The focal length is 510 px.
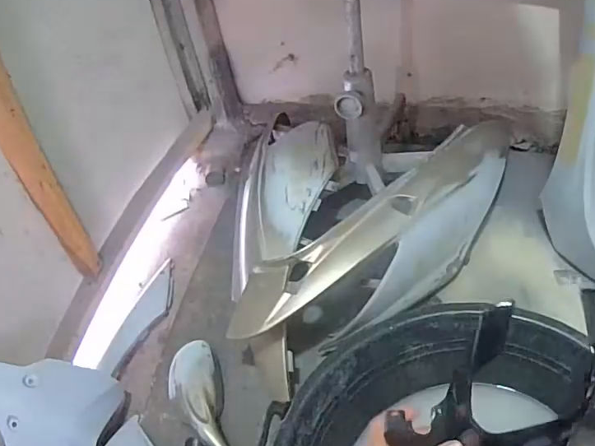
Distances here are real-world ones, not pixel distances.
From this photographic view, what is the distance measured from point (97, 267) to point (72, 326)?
0.413ft

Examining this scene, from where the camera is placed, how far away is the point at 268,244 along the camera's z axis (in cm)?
83.0

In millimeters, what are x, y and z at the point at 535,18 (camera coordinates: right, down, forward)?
(486, -482, 982)

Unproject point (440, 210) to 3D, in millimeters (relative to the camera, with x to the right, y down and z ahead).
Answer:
(234, -22, 816)

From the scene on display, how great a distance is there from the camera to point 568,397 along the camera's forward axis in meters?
0.568

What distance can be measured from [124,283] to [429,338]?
2.332 feet

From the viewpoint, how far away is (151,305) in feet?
3.309

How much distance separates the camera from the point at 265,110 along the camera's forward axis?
131.5 centimetres

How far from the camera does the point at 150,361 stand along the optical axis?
0.918 metres

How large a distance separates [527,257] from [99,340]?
842mm

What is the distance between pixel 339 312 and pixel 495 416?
0.340 m

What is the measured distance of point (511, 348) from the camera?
592 millimetres

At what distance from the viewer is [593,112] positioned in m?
0.674

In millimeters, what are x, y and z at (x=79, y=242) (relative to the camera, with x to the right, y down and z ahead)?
(-436, 17, 941)

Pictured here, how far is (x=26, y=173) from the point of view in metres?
0.841

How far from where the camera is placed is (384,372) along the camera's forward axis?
24.95 inches
